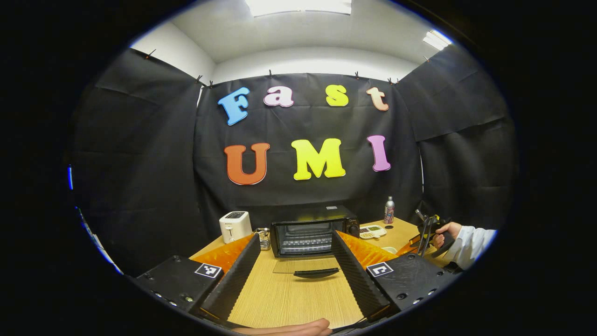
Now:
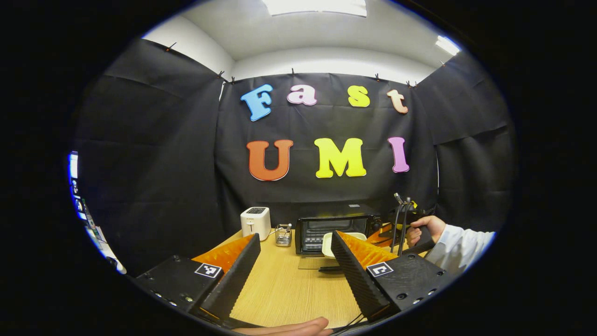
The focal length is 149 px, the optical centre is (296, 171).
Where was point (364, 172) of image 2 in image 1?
[343, 173]
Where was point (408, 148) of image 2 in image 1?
[389, 146]
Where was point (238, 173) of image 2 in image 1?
[216, 178]
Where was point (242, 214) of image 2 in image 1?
[221, 220]
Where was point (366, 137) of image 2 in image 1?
[344, 137]
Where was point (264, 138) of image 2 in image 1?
[241, 142]
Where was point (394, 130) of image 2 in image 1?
[374, 129]
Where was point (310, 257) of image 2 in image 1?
[288, 261]
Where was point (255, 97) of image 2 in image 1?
[232, 101]
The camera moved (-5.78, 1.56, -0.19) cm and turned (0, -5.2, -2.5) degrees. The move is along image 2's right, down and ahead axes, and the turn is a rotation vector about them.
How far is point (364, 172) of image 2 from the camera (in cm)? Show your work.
Same point in image 1: (343, 173)
Lens distortion: small
Corrected for the turn = (343, 173) rotated by (0, 5.2, 2.5) degrees = (358, 175)
Parallax in x = 358 − 364 = -6 px, too small to triangulate
Depth by eye ≈ 88.4 cm
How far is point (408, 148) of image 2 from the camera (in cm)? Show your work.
Same point in image 1: (389, 146)
Lens distortion: too large to triangulate
Depth by eye ≈ 86.0 cm
